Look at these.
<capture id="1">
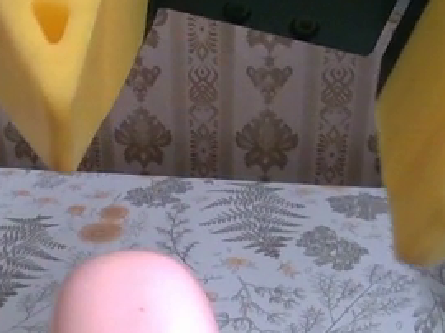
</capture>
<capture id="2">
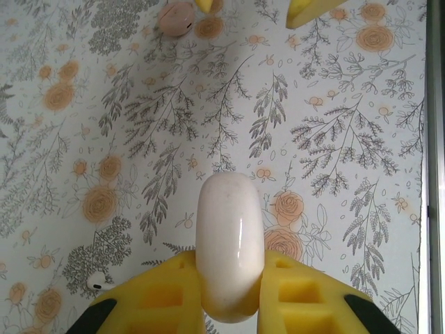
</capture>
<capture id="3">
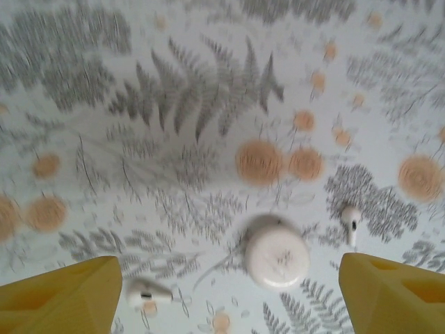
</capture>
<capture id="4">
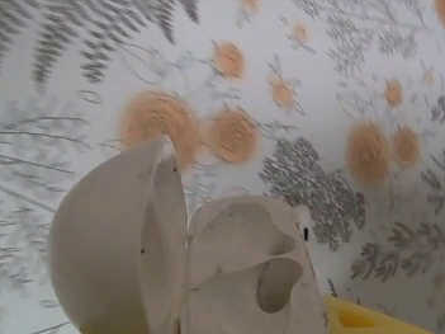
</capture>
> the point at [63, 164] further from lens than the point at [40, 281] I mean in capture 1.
no
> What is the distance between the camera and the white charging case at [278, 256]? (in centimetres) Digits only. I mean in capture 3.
19.8
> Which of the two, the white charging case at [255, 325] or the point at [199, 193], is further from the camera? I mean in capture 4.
point at [199, 193]
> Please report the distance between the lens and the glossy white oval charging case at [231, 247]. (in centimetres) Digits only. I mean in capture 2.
7.3
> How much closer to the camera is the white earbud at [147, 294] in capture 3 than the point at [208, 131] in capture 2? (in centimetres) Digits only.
10.4
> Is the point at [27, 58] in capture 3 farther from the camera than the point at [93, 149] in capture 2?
no
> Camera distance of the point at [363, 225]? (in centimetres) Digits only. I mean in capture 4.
30.4
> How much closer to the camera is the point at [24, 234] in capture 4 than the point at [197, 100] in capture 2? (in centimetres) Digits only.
12.6
